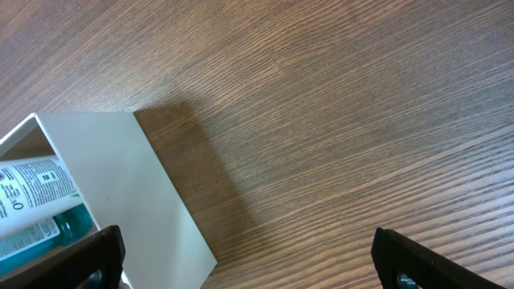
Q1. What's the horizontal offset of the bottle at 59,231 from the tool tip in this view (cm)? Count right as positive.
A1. -20.4

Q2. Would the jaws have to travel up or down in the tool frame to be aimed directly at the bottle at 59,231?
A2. down

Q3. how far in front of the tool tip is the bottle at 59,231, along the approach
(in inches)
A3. 5.2

